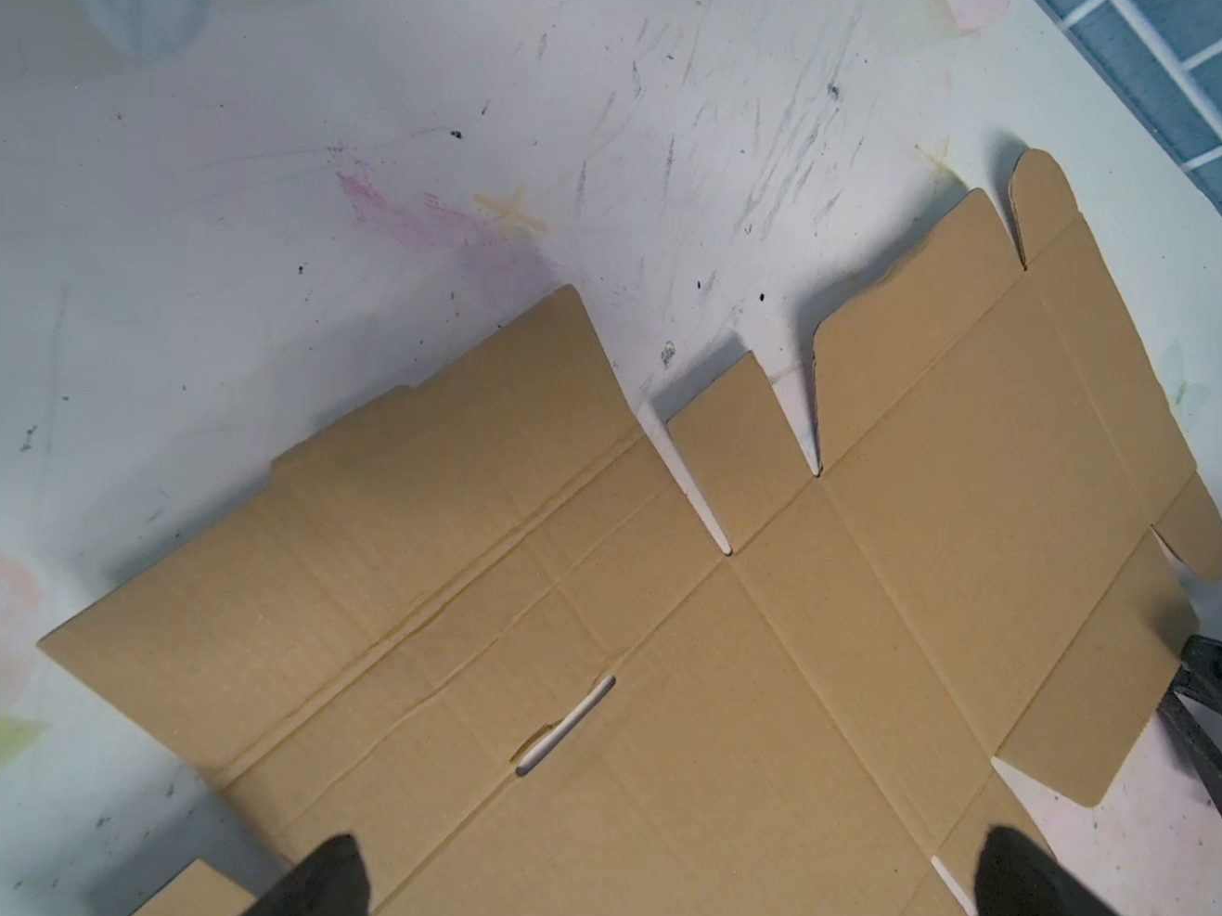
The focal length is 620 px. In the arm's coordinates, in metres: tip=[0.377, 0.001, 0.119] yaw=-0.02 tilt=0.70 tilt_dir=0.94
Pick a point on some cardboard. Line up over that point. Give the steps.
Cardboard: at (471, 560)
Where the gripper would land: (523, 695)
Gap right in the image: about -0.016 m
Gap up in the image: about 0.038 m
Image right, in the arm's axes = (cos(yaw), sin(yaw)) = (cos(-0.02), sin(-0.02)) = (1.000, -0.020)
Image up, in the arm's axes = (-sin(yaw), cos(yaw)) = (0.020, 1.000)
Move = gap right * image right + gap up * image up = -0.016 * (1.000, -0.020) + 0.038 * (0.020, 1.000) = (-0.015, 0.038) m
Goal = tip + move = (0.377, 0.001) + (-0.015, 0.038) = (0.362, 0.039) m
Distance to move = sqrt((-0.015)^2 + 0.038^2) = 0.041 m
Lined up already (within 0.02 m)? 0.041 >= 0.02, so no
